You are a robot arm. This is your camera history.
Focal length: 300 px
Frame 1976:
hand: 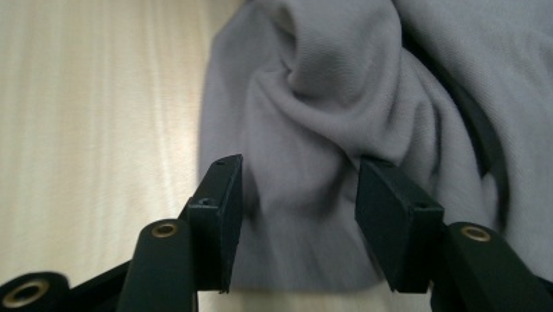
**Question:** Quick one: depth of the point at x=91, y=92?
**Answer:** 5.4 inches.

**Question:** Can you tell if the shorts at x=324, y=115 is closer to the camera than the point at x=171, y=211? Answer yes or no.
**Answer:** Yes.

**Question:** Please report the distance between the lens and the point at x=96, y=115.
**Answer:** 5.2 inches.

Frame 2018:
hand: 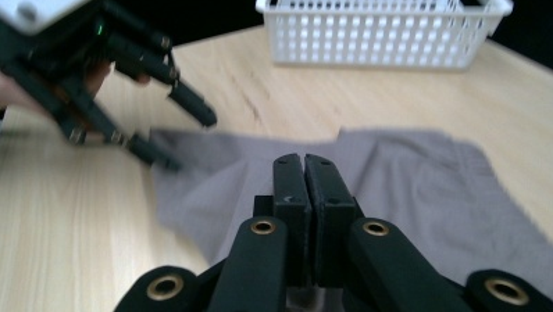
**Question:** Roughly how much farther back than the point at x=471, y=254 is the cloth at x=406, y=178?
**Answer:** 1.8 inches.

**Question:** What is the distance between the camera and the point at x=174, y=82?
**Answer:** 8.5 inches.

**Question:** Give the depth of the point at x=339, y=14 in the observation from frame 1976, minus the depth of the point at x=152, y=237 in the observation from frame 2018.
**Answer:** -5.5 inches.

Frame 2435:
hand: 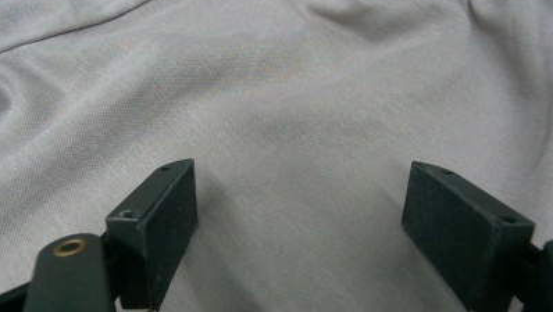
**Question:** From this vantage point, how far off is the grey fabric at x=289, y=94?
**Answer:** 5.2 inches.

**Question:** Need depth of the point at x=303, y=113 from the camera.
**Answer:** 5.0 inches.

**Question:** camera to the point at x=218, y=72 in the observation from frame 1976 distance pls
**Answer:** 5.3 inches.

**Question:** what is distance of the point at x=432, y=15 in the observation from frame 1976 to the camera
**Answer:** 4.1 inches.

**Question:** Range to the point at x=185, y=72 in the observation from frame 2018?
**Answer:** 15.0 inches.

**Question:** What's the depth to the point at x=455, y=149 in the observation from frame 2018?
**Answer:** 10.3 inches.

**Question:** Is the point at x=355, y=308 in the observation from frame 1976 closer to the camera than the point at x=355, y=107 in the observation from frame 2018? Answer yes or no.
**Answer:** Yes.

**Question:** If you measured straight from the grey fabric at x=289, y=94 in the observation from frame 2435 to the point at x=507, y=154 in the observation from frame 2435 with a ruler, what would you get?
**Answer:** 3.3 inches.

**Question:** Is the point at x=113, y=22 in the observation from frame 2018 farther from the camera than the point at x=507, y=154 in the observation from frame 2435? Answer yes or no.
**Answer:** Yes.

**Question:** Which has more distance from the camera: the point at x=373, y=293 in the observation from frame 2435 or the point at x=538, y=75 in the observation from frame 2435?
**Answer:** The point at x=538, y=75 in the observation from frame 2435.

